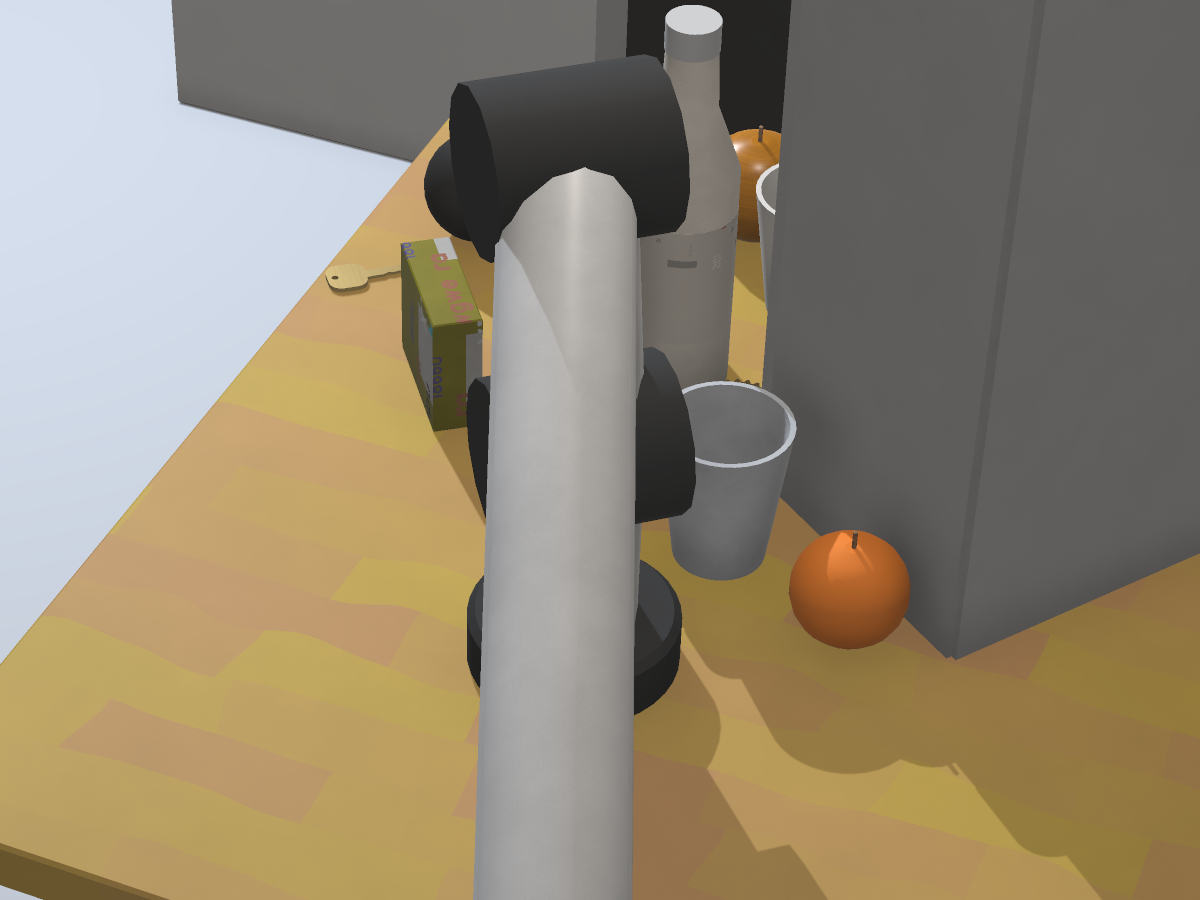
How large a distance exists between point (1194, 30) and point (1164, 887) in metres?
0.40

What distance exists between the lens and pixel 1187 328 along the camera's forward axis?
1535 millimetres

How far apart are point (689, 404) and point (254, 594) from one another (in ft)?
0.81

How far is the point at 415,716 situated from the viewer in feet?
5.07

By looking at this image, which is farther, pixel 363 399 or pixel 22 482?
pixel 22 482

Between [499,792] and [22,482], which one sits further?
[22,482]

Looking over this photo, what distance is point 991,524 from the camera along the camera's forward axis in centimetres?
153.7

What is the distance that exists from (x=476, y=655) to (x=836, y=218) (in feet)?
0.92

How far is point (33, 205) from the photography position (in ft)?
11.36

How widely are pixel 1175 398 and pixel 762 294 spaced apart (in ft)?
1.10

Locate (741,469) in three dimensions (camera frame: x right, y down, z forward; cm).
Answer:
(7.2, 1.0, 156.9)

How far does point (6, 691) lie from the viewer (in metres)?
1.55

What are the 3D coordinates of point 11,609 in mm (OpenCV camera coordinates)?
(-558, 151, 2944)

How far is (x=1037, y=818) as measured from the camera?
150.1 centimetres

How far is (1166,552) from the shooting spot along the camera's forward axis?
64.52 inches

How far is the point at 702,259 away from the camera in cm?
168.6

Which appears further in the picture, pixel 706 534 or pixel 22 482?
pixel 22 482
